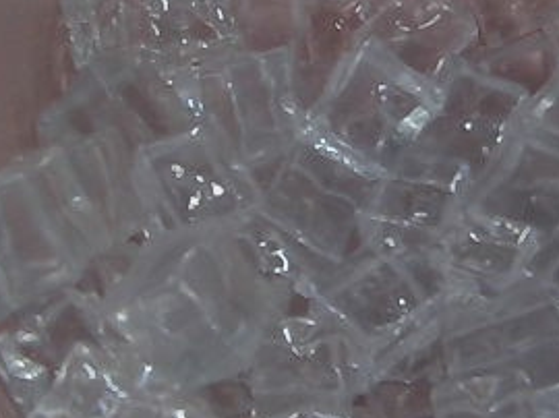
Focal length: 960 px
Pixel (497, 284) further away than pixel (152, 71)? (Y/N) N
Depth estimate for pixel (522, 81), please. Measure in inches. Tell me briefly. I'd estimate 8.7 in.
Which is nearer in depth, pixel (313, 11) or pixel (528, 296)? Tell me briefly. Closer: pixel (528, 296)
